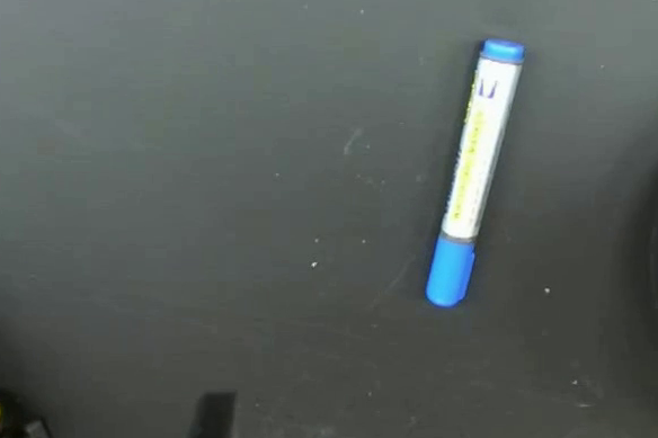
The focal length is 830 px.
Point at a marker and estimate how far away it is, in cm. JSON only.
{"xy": [472, 171], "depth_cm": 39.5}
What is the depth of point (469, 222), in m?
0.408
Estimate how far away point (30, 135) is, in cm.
41.1
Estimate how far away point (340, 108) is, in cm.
39.4
